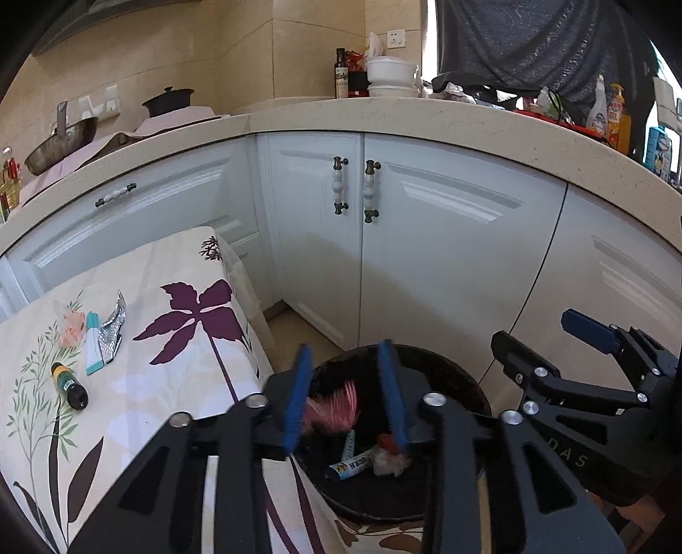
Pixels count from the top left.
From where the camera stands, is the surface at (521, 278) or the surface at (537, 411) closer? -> The surface at (537, 411)
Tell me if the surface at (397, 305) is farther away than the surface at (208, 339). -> Yes
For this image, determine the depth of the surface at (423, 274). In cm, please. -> Around 46.1 centimeters
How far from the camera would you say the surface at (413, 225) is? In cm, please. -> Around 42.8 centimeters
